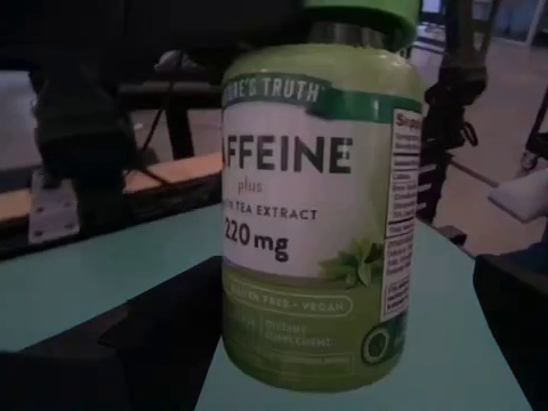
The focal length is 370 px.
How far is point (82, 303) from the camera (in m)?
0.356
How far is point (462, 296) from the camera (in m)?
0.387
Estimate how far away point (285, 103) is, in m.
0.074
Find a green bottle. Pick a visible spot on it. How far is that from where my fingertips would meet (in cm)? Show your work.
Where the fingertips would meet: pixel (355, 273), depth ≈ 11.0 cm
Green bottle: pixel (323, 95), depth ≈ 7.4 cm
Ahead = object depth − fingertip depth = 7.4 − 11.0 = -3.6 cm
Right of the fingertips ≈ -1.0 cm
Down from the fingertips ≈ -4.2 cm
Total distance = √(ahead² + right² + down²) = √((-3.6)² + (-1.0)² + (-4.2)²) = 5.6 cm
